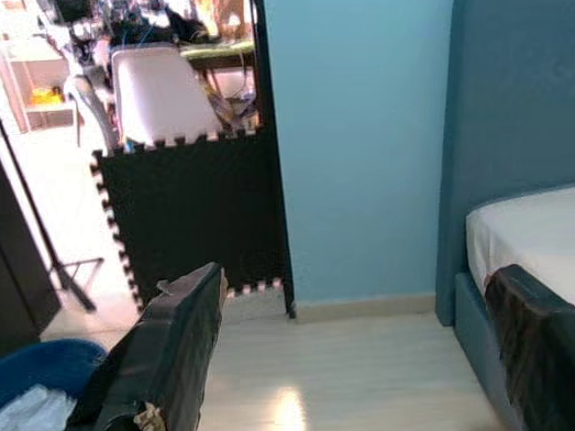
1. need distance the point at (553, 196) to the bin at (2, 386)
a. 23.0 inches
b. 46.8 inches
b
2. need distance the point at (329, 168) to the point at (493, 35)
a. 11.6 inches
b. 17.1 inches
b
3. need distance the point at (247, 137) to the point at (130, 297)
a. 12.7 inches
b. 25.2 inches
b
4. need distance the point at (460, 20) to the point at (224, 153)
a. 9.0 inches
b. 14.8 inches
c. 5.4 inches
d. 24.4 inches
d
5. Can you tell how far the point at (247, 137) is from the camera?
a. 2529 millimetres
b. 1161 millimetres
b
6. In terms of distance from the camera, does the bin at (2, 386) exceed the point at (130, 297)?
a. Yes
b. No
b
